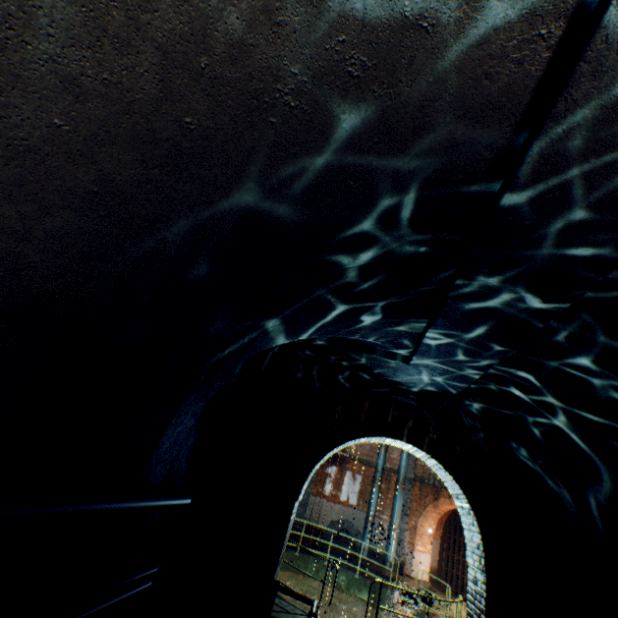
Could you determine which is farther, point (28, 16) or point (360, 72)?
point (360, 72)

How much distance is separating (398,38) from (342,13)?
0.83 feet

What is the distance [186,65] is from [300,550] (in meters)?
17.9

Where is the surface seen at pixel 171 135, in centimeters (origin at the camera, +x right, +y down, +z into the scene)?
(-51, -64, 116)

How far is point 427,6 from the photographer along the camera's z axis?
1.15m

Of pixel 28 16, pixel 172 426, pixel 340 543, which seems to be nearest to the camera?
pixel 28 16

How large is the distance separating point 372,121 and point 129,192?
1.11 m

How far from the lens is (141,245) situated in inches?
54.2

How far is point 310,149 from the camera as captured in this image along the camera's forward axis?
4.92 feet

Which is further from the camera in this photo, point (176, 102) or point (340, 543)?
point (340, 543)

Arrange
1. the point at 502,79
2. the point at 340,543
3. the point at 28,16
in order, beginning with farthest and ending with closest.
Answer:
1. the point at 340,543
2. the point at 502,79
3. the point at 28,16

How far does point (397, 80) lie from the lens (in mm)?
1343

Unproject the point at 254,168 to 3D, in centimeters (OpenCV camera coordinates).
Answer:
(-25, -65, 145)

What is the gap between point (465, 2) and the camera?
3.78 feet

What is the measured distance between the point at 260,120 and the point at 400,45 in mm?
619

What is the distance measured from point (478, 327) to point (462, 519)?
16.5ft

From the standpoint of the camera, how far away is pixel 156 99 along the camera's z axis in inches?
41.5

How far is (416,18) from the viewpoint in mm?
1170

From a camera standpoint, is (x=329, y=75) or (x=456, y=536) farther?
(x=456, y=536)

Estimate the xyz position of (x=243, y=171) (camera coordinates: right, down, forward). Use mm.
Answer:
(-302, -630, 1431)

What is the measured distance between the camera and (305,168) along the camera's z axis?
5.16 ft

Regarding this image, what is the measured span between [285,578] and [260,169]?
17.5m

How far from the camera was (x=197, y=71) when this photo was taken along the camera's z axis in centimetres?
106
